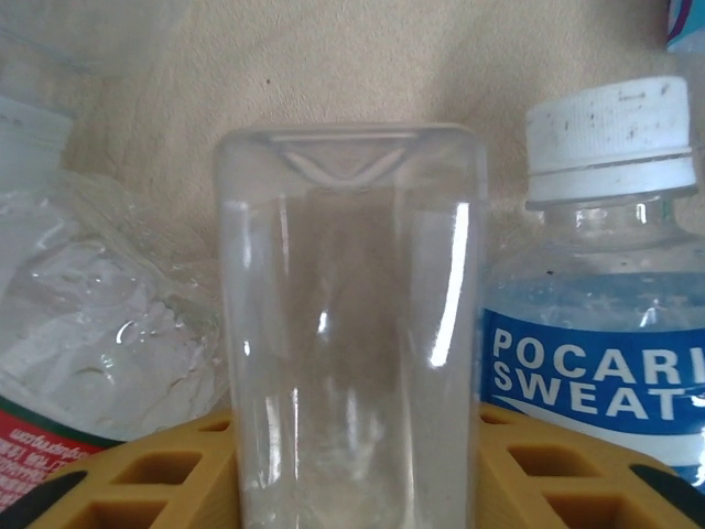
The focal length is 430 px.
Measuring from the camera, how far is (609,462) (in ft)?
0.208

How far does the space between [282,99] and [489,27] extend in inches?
2.41

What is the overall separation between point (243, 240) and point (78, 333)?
0.030 meters

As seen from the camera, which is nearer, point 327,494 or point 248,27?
point 327,494

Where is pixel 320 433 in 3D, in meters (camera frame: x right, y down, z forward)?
(-0.005, 0.028, 0.070)

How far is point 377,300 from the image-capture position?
2.82 inches

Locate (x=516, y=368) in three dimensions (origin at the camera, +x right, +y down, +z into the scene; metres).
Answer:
(0.032, 0.021, 0.083)

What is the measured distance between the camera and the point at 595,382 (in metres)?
0.073

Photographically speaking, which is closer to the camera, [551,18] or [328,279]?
[328,279]

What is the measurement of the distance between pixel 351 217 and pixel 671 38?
4.17 inches

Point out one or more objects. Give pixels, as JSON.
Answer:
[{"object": "clear bottle", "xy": [350, 332]}]

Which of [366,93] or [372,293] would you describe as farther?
[366,93]

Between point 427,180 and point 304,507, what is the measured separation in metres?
0.058

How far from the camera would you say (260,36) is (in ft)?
0.380

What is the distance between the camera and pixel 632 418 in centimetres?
7.1

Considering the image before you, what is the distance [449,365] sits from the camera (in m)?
0.073

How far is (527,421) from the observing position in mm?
77

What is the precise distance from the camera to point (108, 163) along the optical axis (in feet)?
0.386
